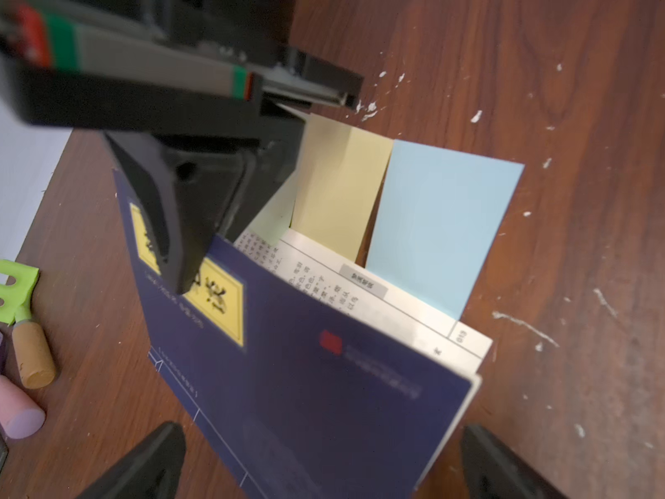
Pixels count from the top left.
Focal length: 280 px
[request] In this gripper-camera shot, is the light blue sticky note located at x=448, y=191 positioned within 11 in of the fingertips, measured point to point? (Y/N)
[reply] Y
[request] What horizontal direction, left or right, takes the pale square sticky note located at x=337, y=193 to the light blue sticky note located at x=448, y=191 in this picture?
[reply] Right
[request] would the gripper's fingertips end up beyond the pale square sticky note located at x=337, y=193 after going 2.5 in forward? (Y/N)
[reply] N
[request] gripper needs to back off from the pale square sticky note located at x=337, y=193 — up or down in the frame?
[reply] Down
